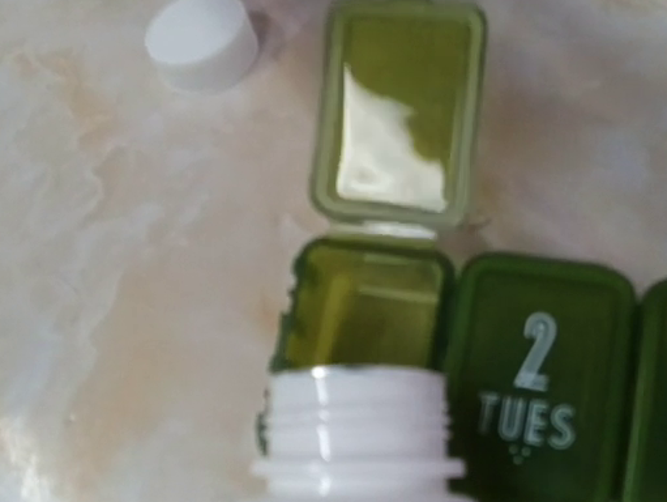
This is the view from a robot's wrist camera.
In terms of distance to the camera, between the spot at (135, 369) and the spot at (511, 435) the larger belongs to the spot at (135, 369).
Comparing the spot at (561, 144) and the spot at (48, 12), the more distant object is the spot at (48, 12).
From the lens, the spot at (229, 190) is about 16 cm away.
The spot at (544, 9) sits 17 cm from the camera.
